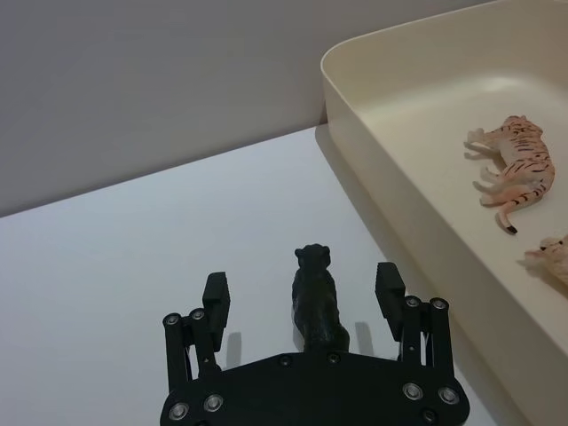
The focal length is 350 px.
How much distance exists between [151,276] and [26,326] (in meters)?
0.084

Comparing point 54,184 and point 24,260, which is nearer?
point 24,260

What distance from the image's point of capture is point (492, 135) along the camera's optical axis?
0.937ft

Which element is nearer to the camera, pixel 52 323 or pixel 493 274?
pixel 493 274

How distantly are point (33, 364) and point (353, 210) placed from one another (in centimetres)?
24.1

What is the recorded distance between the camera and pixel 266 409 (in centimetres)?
10.4

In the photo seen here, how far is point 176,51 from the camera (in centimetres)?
27.3

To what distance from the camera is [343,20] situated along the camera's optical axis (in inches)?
12.12

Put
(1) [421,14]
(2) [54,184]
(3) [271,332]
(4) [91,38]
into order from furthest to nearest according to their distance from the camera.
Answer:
(1) [421,14], (2) [54,184], (4) [91,38], (3) [271,332]

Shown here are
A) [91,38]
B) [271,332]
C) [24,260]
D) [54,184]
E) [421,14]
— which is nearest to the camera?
[271,332]

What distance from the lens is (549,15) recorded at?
323 millimetres

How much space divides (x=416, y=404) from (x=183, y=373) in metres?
0.087

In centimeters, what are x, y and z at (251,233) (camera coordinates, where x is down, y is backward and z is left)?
(2.0, -27.2, 2.6)

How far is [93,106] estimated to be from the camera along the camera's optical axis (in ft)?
0.903

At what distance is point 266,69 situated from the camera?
1.018 feet

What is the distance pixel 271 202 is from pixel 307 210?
0.031 metres

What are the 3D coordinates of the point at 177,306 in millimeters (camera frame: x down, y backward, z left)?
(67, -235, 73)

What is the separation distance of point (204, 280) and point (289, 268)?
0.200 feet

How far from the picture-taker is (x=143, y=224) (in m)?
0.285

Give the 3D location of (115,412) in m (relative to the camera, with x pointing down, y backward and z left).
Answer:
(0.115, -0.195, 0.095)

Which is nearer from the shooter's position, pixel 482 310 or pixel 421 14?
pixel 482 310

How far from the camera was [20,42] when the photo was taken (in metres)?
0.233

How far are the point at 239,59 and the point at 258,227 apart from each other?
5.67 inches
